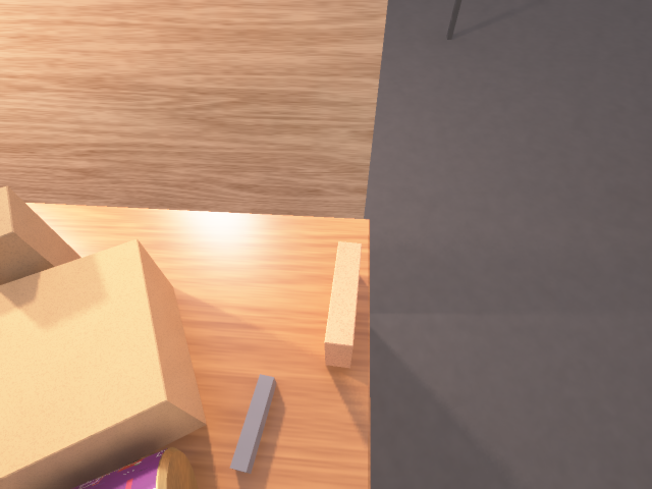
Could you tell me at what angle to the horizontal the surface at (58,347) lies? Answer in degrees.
approximately 0 degrees
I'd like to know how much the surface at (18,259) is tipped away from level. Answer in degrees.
approximately 90 degrees
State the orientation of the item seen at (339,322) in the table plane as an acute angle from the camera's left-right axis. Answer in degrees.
approximately 82 degrees
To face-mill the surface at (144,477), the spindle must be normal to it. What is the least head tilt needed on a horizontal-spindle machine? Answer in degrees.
approximately 58 degrees
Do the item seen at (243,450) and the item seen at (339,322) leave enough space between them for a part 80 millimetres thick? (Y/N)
N
